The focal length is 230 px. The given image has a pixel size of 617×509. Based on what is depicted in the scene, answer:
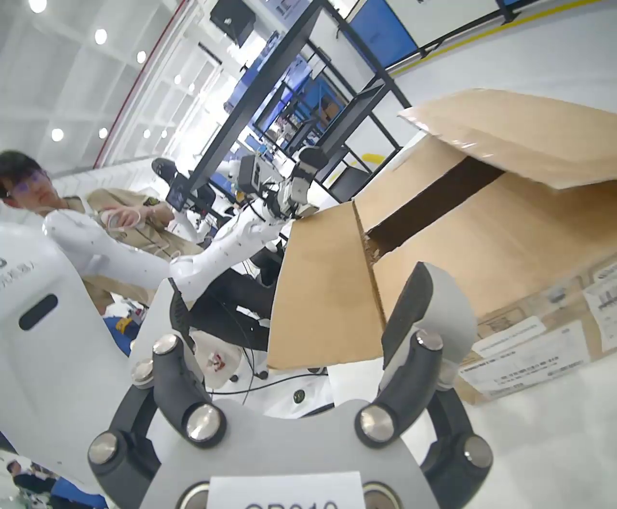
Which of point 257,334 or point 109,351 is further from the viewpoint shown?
point 257,334

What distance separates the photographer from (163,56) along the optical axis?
12.388 feet

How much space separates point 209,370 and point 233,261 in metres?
0.993

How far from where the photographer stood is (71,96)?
3078 millimetres

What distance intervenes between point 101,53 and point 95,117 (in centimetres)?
110.0

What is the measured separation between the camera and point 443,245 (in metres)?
0.200

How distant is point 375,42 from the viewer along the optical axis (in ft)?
10.002

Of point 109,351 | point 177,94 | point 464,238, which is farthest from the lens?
point 177,94

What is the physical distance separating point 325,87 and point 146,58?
3.452 metres

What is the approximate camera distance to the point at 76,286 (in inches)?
14.70

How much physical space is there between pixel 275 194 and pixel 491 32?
2976mm

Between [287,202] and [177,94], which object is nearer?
[287,202]

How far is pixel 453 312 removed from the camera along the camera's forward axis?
0.078 meters

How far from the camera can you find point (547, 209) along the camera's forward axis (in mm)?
150

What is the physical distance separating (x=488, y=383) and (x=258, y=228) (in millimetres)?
488

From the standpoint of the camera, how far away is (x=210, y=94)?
14.308 ft

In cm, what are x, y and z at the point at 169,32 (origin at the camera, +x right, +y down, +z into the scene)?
(-222.4, -387.3, 359.4)

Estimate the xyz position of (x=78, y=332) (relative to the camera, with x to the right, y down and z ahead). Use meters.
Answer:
(-0.360, 0.120, 0.365)

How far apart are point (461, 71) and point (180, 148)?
509.9 centimetres

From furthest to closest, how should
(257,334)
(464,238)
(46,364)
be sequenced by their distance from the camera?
(257,334) → (46,364) → (464,238)

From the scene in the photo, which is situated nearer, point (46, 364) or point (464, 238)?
point (464, 238)

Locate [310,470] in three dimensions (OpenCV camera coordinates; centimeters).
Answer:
(0.2, 4.7, 5.0)

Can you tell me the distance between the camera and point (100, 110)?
371.6 centimetres
